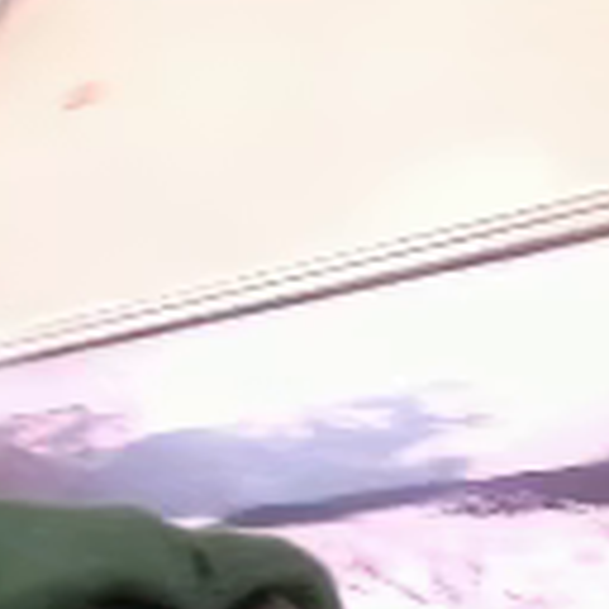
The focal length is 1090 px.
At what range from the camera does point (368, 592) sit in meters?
0.797

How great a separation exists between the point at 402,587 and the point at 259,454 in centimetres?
20.1

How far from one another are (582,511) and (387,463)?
0.159 metres

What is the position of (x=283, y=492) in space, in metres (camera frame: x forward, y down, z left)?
(0.899, 0.155, 0.017)

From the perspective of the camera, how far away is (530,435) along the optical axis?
2.849 ft

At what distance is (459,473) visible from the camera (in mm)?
861

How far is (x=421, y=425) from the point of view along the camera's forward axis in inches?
35.81

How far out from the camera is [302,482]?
90.0cm

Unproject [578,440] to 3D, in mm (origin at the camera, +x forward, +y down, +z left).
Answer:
(850, 104, -205)

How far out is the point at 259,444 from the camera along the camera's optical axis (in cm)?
94.8

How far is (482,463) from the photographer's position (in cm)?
86.0

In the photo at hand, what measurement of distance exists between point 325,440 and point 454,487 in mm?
127

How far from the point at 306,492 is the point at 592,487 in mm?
220

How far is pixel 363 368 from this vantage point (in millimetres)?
985

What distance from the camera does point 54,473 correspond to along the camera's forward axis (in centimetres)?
100.5

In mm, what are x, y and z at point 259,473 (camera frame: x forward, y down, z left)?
(923, 143, 37)
